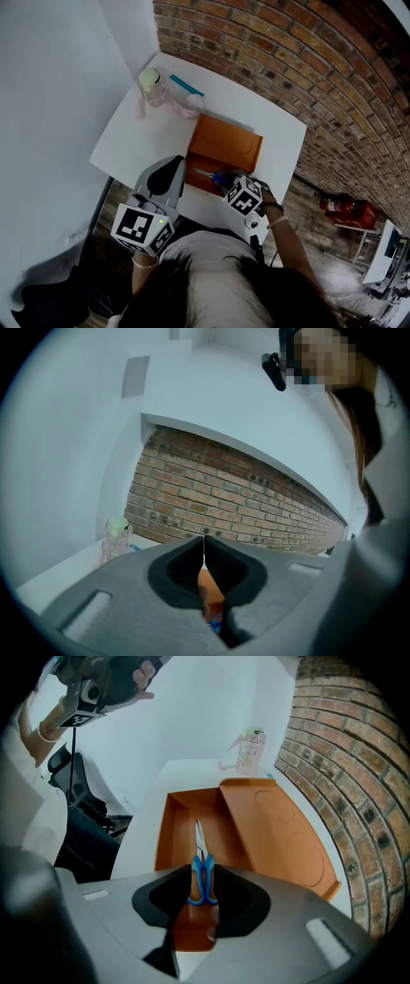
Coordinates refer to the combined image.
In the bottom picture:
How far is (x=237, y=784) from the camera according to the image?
0.613ft

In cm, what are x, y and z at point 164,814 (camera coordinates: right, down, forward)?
(-7.1, -0.7, 16.3)

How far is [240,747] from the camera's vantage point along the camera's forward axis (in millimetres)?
308

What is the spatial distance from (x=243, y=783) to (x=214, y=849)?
0.145m

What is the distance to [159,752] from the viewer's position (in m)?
0.457

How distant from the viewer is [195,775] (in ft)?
1.115

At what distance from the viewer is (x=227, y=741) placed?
407 mm

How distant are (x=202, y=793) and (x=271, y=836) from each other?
5.97 inches

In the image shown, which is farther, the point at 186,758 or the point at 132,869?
the point at 186,758

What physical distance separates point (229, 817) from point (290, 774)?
1.451 ft

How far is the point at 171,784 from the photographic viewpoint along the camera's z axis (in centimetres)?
30.5

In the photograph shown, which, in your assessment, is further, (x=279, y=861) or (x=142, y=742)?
(x=142, y=742)

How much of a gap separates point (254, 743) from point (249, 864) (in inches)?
14.19

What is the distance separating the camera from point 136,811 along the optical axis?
0.766 feet

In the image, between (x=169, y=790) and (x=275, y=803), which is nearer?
(x=275, y=803)

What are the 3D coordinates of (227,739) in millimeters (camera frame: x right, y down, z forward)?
(110, -401, 400)

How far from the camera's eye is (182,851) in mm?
173
